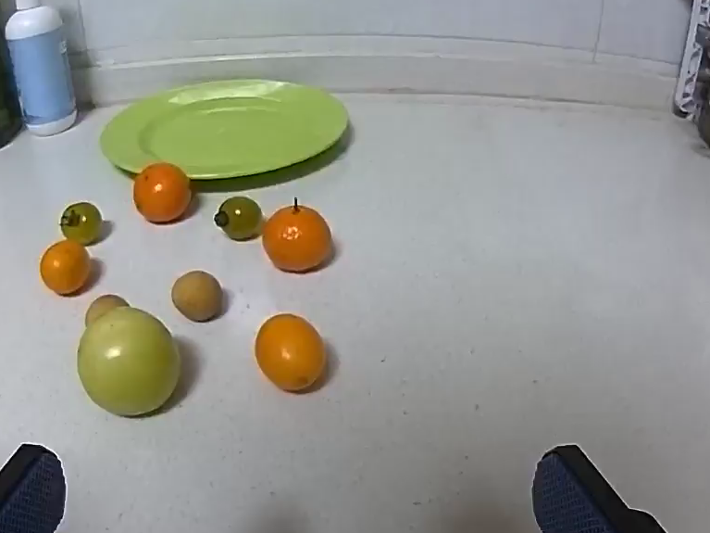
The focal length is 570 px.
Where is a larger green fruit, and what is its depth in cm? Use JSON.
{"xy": [129, 361], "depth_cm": 24.2}
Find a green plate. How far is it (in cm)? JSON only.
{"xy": [226, 127], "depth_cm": 51.7}
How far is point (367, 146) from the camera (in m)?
0.49
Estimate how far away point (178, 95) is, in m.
0.56
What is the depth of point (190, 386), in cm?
27.6
